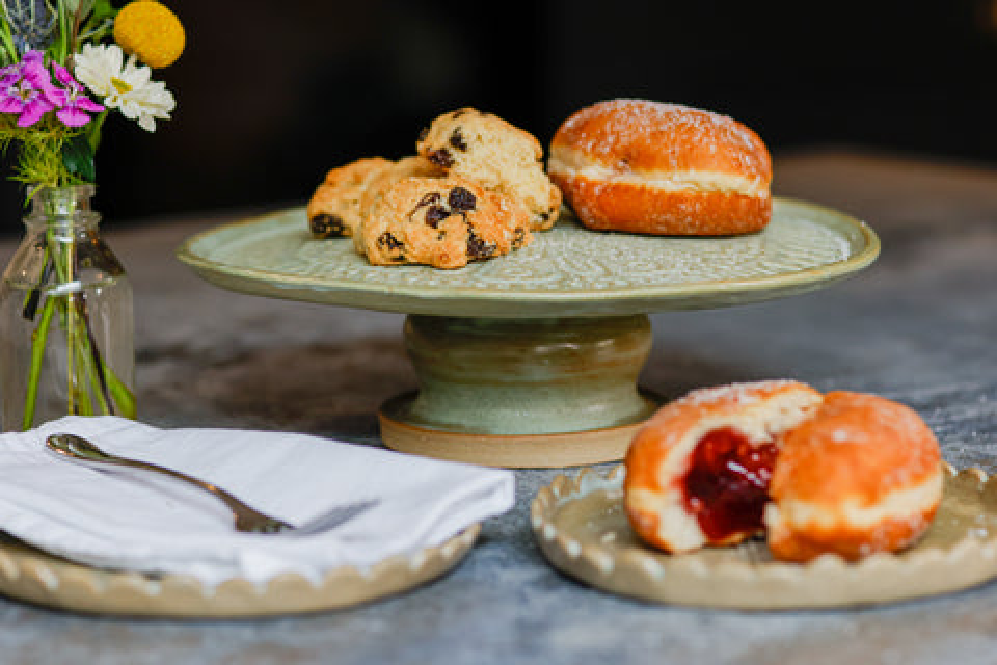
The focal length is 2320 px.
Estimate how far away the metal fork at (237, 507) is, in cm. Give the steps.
Edge pixels: (47, 447), (356, 516)
Actual size ≈ 10.9 cm
Size in pixels = √((356 − 47)² + (516 − 447)²) = 317 px
Depth = focal length × actual size / size in pixels = 2320 × 10.9 / 317 = 79.8 cm
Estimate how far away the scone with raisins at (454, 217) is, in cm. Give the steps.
Edge pixels: (355, 231), (532, 237)
Actual size ≈ 7.1 cm
Size in pixels = √((532 − 355)² + (237 − 231)²) = 177 px
Depth = focal length × actual size / size in pixels = 2320 × 7.1 / 177 = 93.1 cm
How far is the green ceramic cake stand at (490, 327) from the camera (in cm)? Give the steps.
Edge pixels: (177, 257), (882, 248)
Actual size ≈ 28.4 cm
Size in pixels = √((882 − 177)² + (257 − 248)²) = 705 px
Depth = focal length × actual size / size in pixels = 2320 × 28.4 / 705 = 93.5 cm
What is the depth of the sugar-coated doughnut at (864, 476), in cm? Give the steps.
Edge pixels: (770, 479), (945, 478)
Actual size ≈ 5.8 cm
Size in pixels = √((945 − 770)² + (479 − 478)²) = 175 px
Depth = focal length × actual size / size in pixels = 2320 × 5.8 / 175 = 76.9 cm
